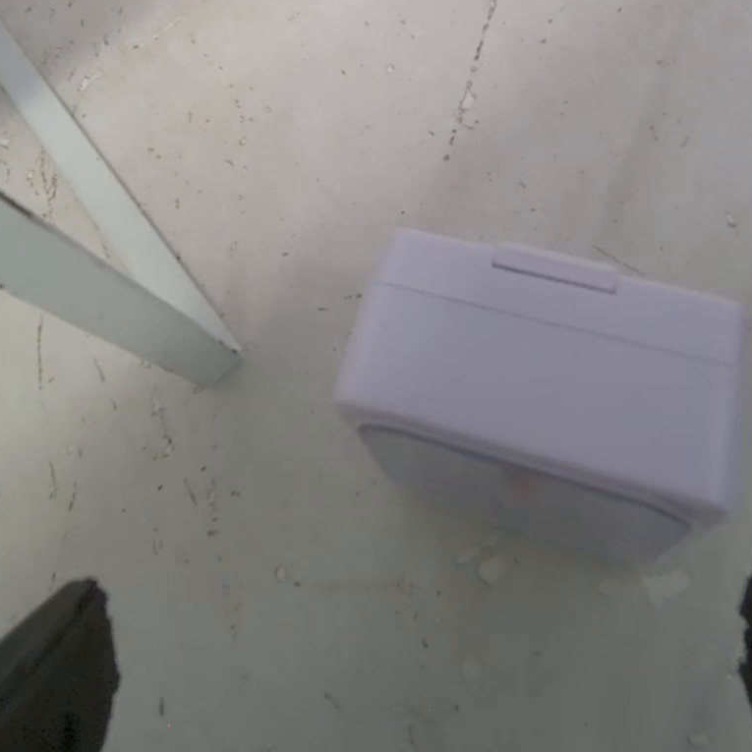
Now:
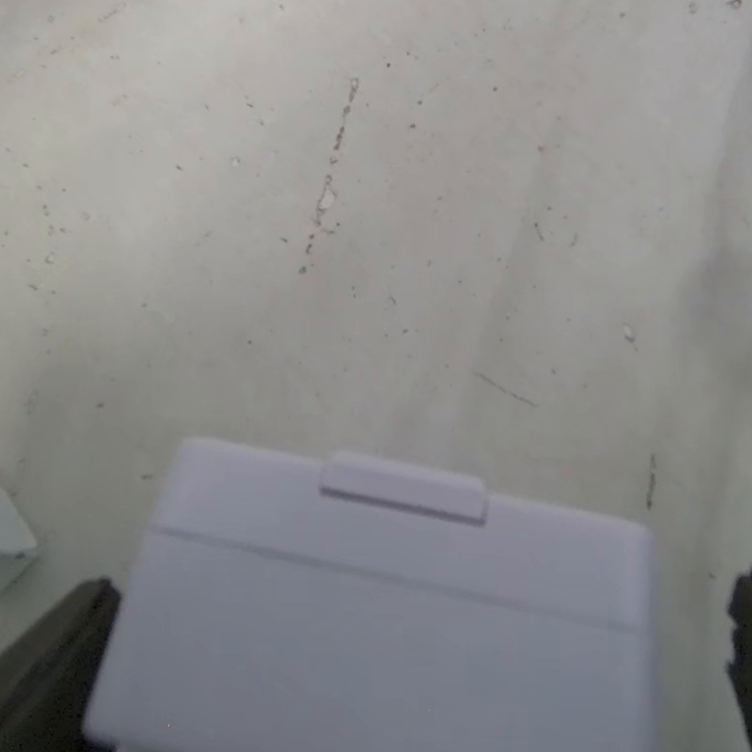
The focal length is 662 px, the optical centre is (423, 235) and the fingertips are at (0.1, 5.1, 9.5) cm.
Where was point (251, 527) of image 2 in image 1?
[445, 285]
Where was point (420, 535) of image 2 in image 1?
[568, 297]
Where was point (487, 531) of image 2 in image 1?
[617, 298]
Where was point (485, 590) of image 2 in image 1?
[615, 334]
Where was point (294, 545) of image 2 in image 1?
[476, 298]
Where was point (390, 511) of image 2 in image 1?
[546, 281]
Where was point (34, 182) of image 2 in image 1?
[228, 81]
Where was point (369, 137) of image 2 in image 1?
[504, 49]
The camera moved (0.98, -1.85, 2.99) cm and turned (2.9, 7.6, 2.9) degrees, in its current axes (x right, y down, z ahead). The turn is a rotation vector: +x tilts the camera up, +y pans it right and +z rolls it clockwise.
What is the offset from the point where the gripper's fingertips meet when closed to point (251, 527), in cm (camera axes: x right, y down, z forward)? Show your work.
In image 1: (445, 285)
Lens distortion: small
Corrected for the turn = (445, 285) rotated by (-2.9, -7.6, -2.9) degrees = (360, 320)
Disparity in y = 320 - 527 = -207 px
Pixels from centre = 320 - 235 = 85 px
Depth = (focal length · move down - pixels from centre · move ahead) / disparity = (662 · (-1.85) - 85 · 2.99) / (-207) = (-1224.7 - 254.15) / (-207) = -1478.85 / (-207) = 7.1 cm
Right of the camera ≈ -1.8 cm
Down from the camera ≈ 2.9 cm
From the fingertips = (right, down, depth) - fingertips = (-1.8, 2.9, 7.1) - (0.1, 5.1, 9.5) = (-1.9, -2.2, -2.4) cm
Between the fingers? no
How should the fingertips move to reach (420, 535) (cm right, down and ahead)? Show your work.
In image 1: (568, 297)
Lens distortion: small
Corrected for the turn = (568, 297) rotated by (-2.9, -7.6, -2.9) degrees = (482, 324)
Disparity in y = 324 - 535 = -211 px
Pixels from centre = 324 - 235 = 89 px
Depth = (focal length · move down - pixels from centre · move ahead) / disparity = (662 · (-1.85) - 89 · 2.99) / (-211) = (-1224.7 - 266.11) / (-211) = -1490.81 / (-211) = 7.1 cm
Right of the camera ≈ 0.0 cm
Down from the camera ≈ 3.0 cm
From the fingertips = (right, down, depth) - fingertips = (0.0, 3.0, 7.1) - (0.1, 5.1, 9.5) = (-0.1, -2.1, -2.4) cm
Between the fingers? no
